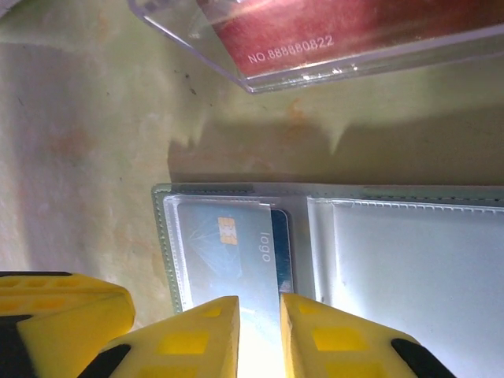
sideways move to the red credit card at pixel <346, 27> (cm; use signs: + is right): 2
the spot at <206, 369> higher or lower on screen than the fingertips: lower
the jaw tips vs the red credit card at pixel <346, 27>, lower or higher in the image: lower
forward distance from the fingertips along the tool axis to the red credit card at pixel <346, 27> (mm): 17
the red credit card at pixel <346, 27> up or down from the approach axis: up
